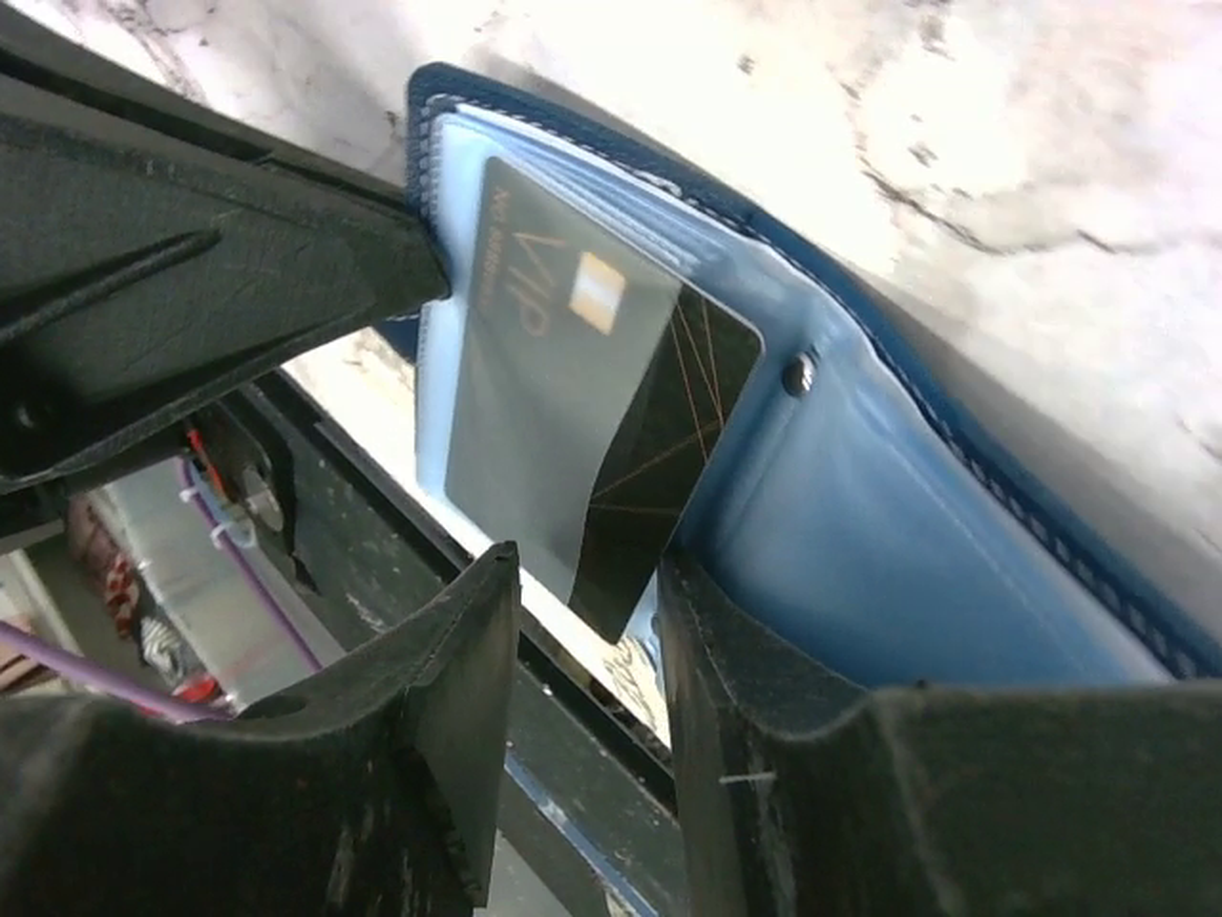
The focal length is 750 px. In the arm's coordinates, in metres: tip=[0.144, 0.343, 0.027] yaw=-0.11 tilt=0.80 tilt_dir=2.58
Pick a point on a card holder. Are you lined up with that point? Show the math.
Card holder: at (854, 511)
Where the gripper would land, going straight down: (589, 560)
Gap right in the image ≈ 0.050 m
Gap up in the image ≈ 0.033 m
Image right, in the arm's axes = (cos(yaw), sin(yaw)) = (cos(-0.11), sin(-0.11)) = (0.994, -0.110)
Image up, in the arm's axes = (-sin(yaw), cos(yaw)) = (0.110, 0.994)
Move = gap right · image right + gap up · image up = 0.050 · (0.994, -0.110) + 0.033 · (0.110, 0.994) = (0.053, 0.027) m
Target = tip + move = (0.144, 0.343) + (0.053, 0.027) = (0.197, 0.370) m
Length of the move = √(0.053² + 0.027²) = 0.059 m
Lined up (within 0.02 m)? 0.059 ≥ 0.02, so no
